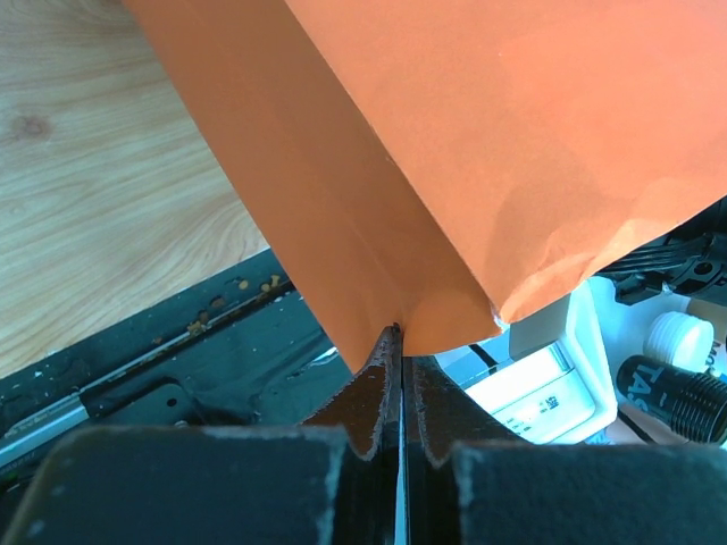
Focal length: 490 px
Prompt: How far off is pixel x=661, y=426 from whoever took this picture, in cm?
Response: ~65 cm

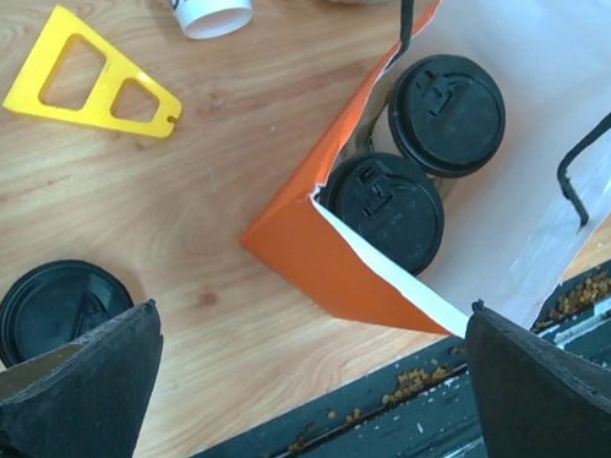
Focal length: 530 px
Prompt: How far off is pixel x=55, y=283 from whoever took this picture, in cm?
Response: ~38 cm

